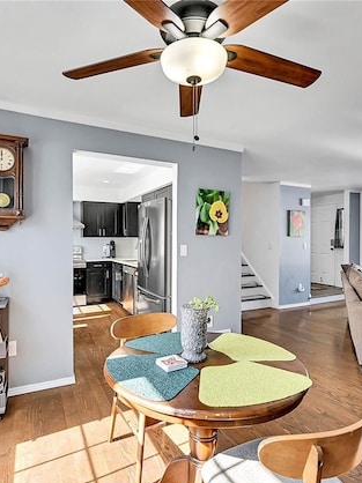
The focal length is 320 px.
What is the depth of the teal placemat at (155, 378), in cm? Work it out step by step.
Endpoints: (105, 361), (185, 387)
Physical span ≈ 35.1 cm
Span in pixels = √((185 - 105)² + (387 - 361)²) = 84 px
Depth = focal length · physical span / span in pixels = 320 · 35.1 / 84 = 133.7 cm
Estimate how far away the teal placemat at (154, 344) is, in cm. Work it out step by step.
Endpoints: (126, 345), (180, 340)
Physical span ≈ 29.9 cm
Span in pixels = √((180 - 126)² + (345 - 340)²) = 54 px
Depth = focal length · physical span / span in pixels = 320 · 29.9 / 54 = 177.2 cm
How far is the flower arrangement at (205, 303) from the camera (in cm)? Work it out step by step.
Endpoints: (188, 302), (218, 307)
Physical span ≈ 14.8 cm
Span in pixels = √((218 - 188)² + (307 - 302)²) = 30 px
Depth = focal length · physical span / span in pixels = 320 · 14.8 / 30 = 157.9 cm
